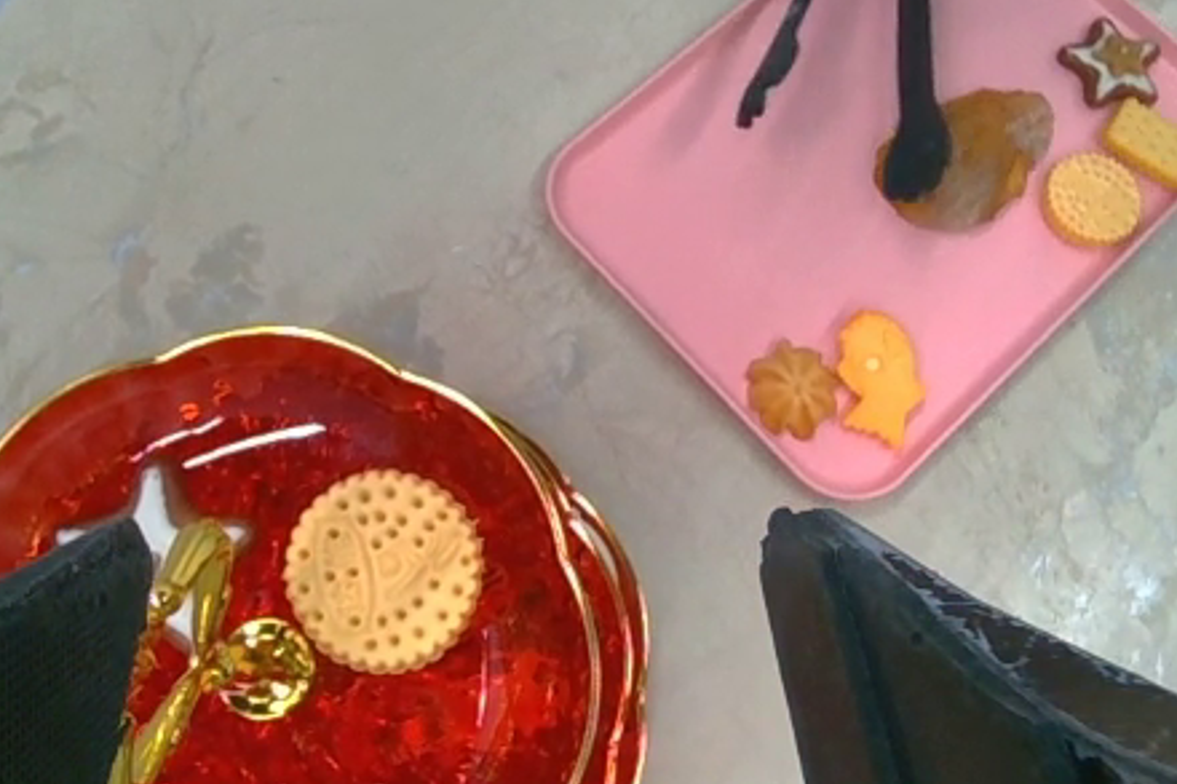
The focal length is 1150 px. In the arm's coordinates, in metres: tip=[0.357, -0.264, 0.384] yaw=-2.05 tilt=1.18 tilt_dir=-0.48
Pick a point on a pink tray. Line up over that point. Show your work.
Pink tray: at (734, 223)
Spot straight below the gripper: (497, 639)
Gap right in the picture: about 0.108 m
Gap up in the picture: about 0.218 m
Picture right, in the arm's axes = (cos(yaw), sin(yaw)) = (cos(-2.05), sin(-2.05)) = (-0.461, -0.887)
Picture up, in the arm's axes = (-sin(yaw), cos(yaw)) = (0.887, -0.461)
Move = gap right * picture right + gap up * picture up = 0.108 * (-0.461, -0.887) + 0.218 * (0.887, -0.461) = (0.144, -0.196) m
Goal = tip + move = (0.357, -0.264) + (0.144, -0.196) = (0.501, -0.460) m
Distance to move = sqrt(0.144^2 + (-0.196)^2) = 0.243 m
Lined up to begin with (within 0.02 m)? 0.243 >= 0.02, so no
